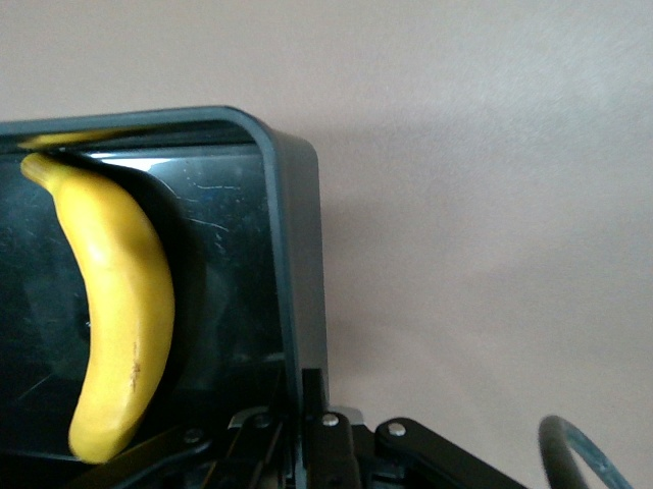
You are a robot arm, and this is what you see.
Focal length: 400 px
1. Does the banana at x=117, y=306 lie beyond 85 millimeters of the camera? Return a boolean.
true
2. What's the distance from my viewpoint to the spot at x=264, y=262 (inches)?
roughly 8.0 inches
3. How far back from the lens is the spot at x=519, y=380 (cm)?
roughly 24.2 centimeters
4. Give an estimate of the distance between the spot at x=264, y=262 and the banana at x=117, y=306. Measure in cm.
roughly 7.0 centimeters
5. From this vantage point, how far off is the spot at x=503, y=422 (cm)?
roughly 24.9 centimeters
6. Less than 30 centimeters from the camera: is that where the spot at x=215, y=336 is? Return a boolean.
true
